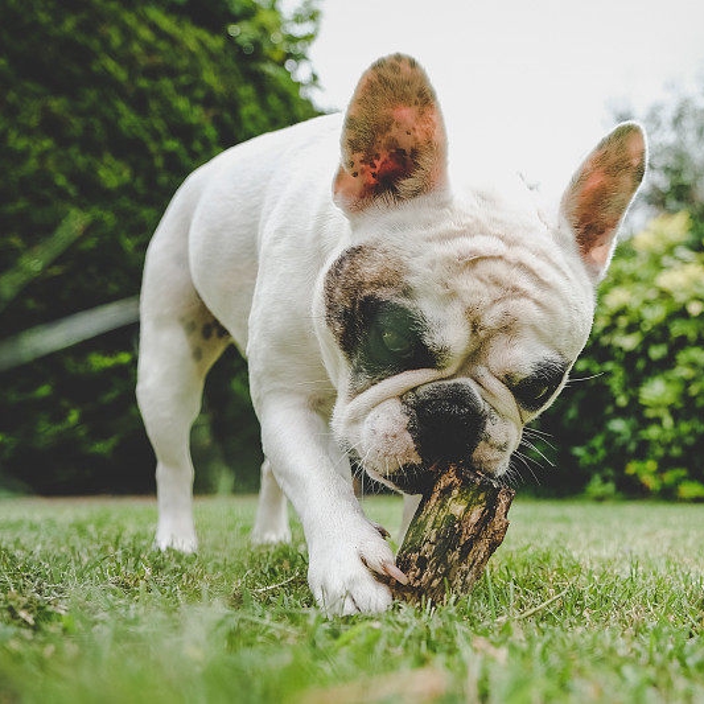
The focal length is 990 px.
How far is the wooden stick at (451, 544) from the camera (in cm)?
48.2
